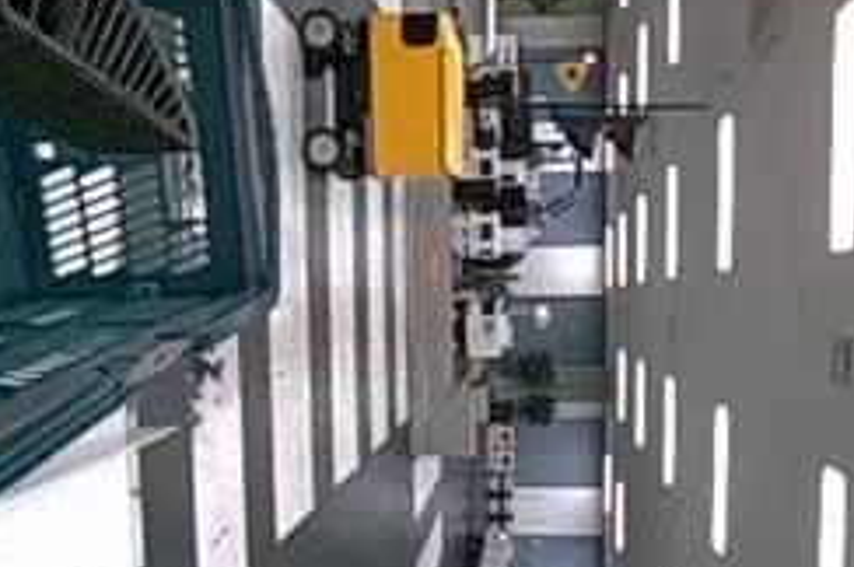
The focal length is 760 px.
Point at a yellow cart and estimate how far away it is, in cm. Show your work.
Position in the image: (390, 57)
Edge pixels: (383, 15), (383, 176)
Size in pixels = 176 - 15 = 161 px
Actual size ≈ 70.7 cm
Depth = focal length · actual size / size in pixels = 760 · 70.7 / 161 = 333.7 cm
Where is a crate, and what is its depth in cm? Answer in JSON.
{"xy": [61, 264], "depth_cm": 46.4}
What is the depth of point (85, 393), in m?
0.287
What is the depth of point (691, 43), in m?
7.415
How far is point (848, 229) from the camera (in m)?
3.855
